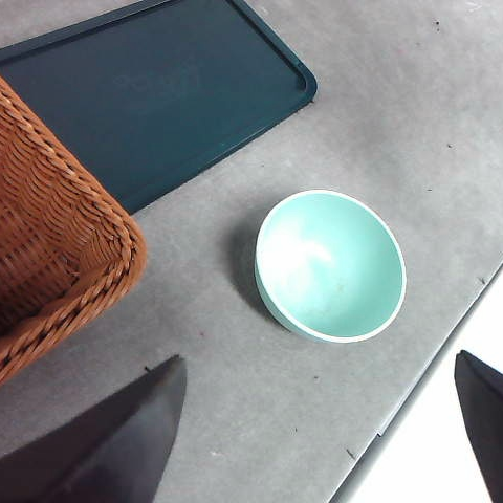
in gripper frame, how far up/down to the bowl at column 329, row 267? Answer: Down by 85 millimeters.
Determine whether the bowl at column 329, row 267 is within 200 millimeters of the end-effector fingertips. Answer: No.
